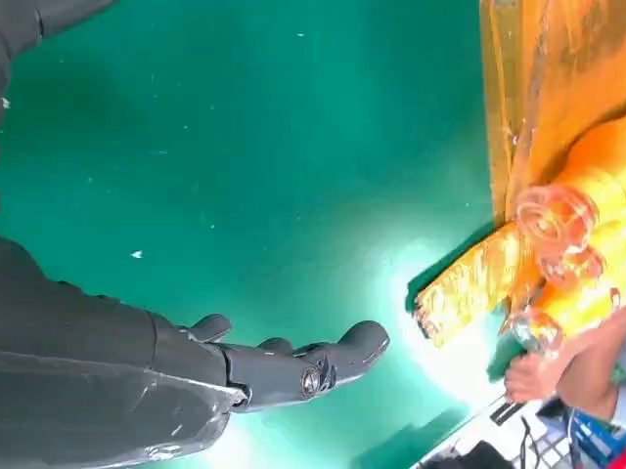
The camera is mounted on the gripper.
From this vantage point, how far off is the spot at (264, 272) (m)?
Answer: 0.299 metres
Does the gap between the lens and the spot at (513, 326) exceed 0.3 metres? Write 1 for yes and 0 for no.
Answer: 1
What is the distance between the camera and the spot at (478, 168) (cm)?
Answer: 35.8 centimetres
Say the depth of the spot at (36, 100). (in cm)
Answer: 17.1 centimetres
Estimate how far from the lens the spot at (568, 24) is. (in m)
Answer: 0.306 metres
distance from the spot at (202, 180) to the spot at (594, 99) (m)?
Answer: 0.344 metres
